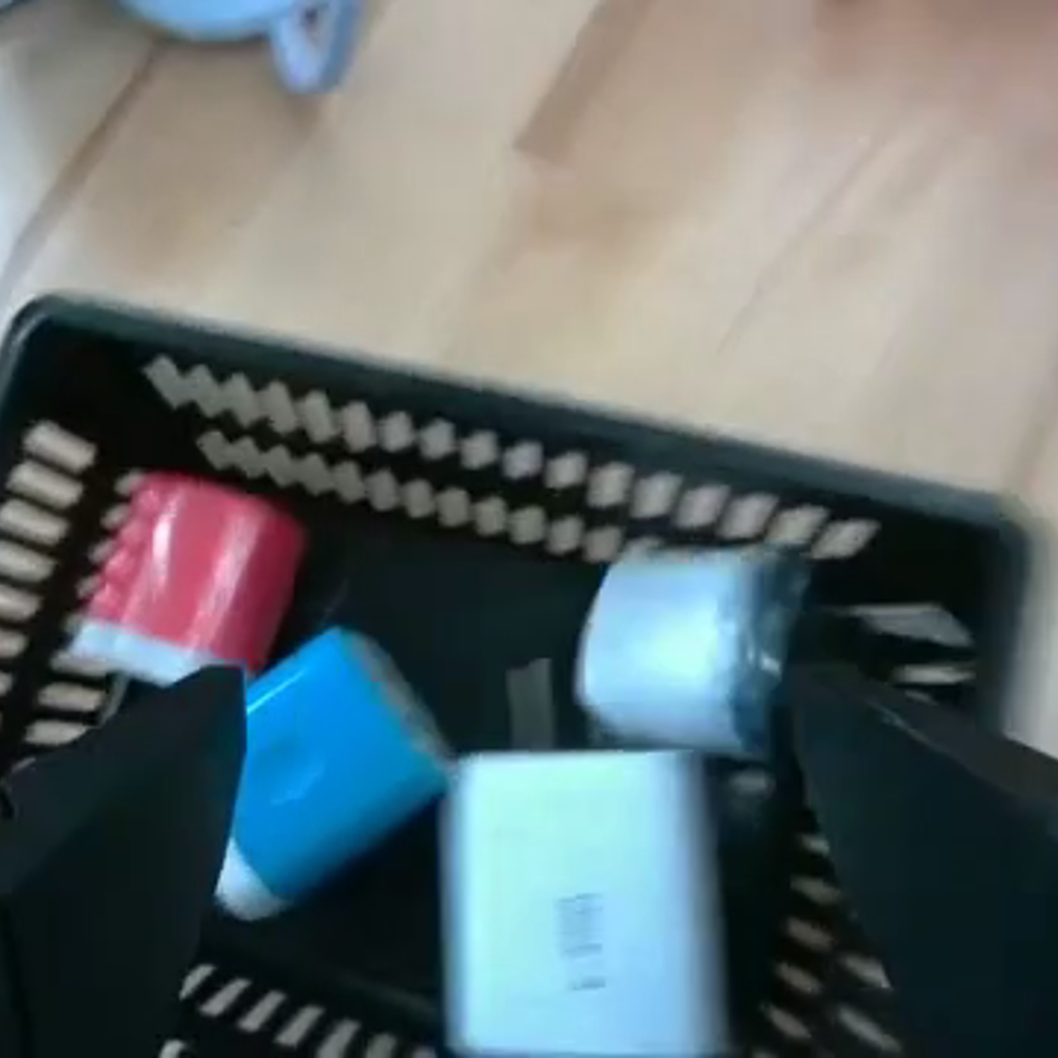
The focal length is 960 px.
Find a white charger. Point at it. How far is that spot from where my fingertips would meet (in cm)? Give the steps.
Where the fingertips would meet: at (531, 704), depth ≈ 11.0 cm
White charger: at (583, 909), depth ≈ 13.8 cm
Forward = object depth - fingertip depth = 13.8 - 11.0 = 2.8 cm
Right of the fingertips ≈ 1.0 cm
Down from the fingertips ≈ 3.5 cm
Total distance = √(forward² + right² + down²) = √(2.8² + 1.0² + 3.5²) = 4.6 cm
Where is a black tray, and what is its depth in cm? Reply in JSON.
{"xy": [471, 495], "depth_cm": 16.3}
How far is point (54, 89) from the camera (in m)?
0.227
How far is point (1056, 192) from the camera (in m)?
0.182
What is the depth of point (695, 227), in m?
0.193
